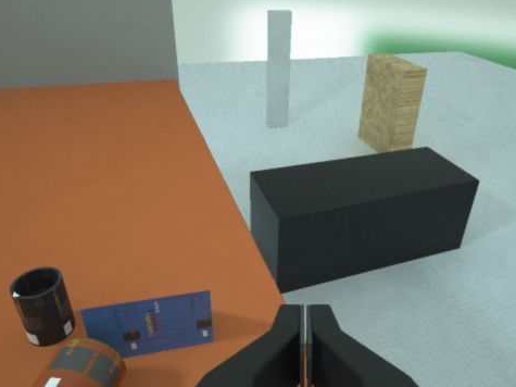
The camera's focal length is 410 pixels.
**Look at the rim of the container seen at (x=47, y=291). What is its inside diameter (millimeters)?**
32

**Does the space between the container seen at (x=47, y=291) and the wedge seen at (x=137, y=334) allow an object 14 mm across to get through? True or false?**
True.

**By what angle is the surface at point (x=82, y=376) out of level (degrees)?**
28

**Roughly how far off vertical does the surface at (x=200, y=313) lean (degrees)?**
0

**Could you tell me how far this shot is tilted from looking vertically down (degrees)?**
59

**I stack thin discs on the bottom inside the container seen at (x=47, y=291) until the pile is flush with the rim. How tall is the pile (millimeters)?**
52

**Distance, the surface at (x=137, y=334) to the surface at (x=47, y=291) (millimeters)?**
79

